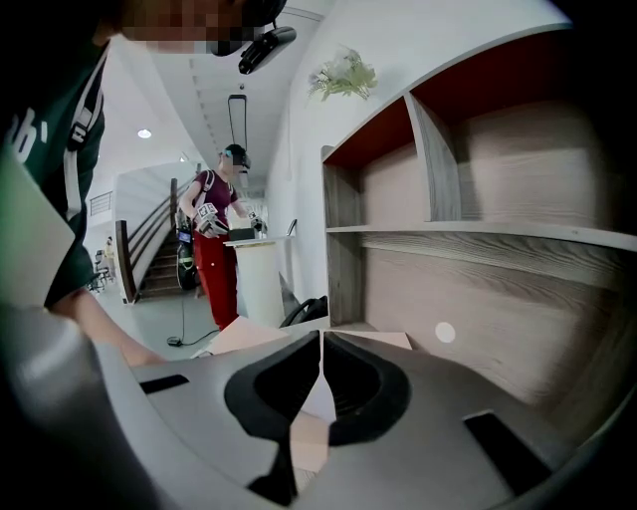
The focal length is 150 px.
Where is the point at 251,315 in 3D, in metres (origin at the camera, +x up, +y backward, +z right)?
(-0.477, -1.100, -0.554)

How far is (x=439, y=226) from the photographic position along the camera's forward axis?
151 millimetres

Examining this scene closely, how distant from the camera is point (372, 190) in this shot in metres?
0.42

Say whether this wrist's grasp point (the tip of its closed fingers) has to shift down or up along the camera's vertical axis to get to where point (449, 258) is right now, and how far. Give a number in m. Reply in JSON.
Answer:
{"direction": "up", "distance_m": 0.047}

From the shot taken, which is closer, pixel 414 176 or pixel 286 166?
pixel 414 176

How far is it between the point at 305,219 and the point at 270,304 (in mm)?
701

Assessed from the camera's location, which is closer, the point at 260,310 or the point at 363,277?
the point at 363,277

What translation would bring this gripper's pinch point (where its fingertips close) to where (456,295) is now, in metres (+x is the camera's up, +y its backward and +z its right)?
(-0.024, -0.123, 0.270)

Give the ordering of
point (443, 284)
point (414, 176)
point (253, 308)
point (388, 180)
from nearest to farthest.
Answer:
1. point (443, 284)
2. point (414, 176)
3. point (388, 180)
4. point (253, 308)

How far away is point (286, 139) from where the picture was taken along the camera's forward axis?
144.6 centimetres

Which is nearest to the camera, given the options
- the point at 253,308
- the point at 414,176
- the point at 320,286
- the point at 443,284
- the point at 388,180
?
the point at 443,284

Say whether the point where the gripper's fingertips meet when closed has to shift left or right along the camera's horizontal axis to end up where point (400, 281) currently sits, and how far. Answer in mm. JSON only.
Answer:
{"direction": "right", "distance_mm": 216}

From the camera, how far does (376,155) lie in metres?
0.36

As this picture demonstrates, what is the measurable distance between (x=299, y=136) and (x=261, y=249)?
0.95 meters

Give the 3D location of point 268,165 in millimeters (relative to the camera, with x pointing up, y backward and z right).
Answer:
(2204, -3278, -1286)

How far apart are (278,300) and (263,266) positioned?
30.6 cm

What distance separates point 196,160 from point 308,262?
19.062ft

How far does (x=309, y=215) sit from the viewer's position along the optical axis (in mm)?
1002

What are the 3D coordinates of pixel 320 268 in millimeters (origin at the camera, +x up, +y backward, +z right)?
(-78, -908, 2)

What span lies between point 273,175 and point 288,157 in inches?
49.39

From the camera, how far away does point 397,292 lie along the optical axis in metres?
0.38

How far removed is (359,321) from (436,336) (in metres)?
0.29

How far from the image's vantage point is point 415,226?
18.1 cm

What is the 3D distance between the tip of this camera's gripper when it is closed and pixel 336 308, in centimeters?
42.4

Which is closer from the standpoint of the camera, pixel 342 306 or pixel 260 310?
pixel 342 306

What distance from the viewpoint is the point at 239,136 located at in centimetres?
169.8

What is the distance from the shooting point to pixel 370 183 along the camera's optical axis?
421mm
